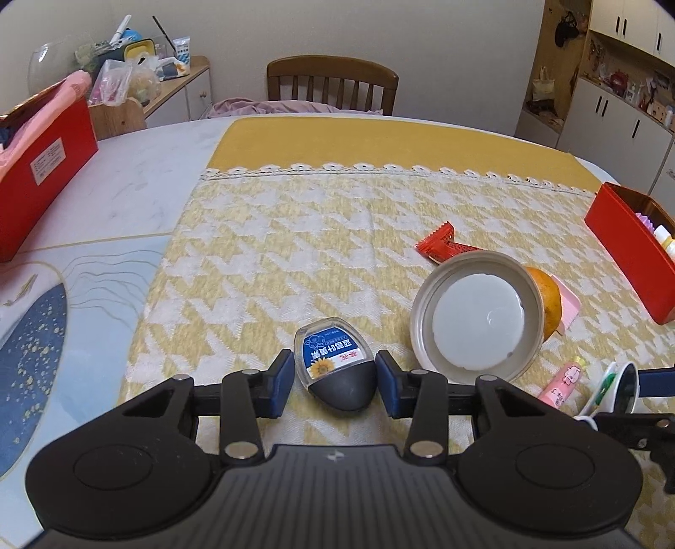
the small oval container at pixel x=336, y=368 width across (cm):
3.7
